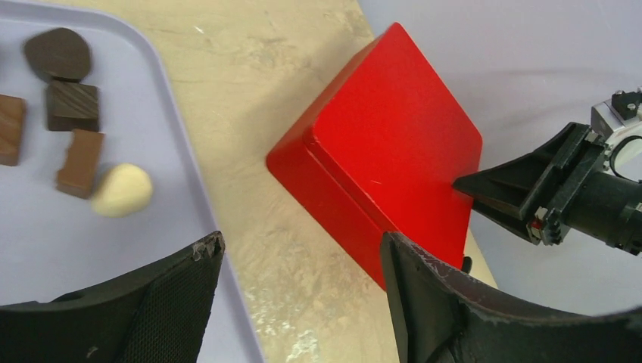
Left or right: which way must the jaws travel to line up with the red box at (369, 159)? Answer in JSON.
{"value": "right"}
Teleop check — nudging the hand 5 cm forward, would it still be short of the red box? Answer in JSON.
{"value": true}
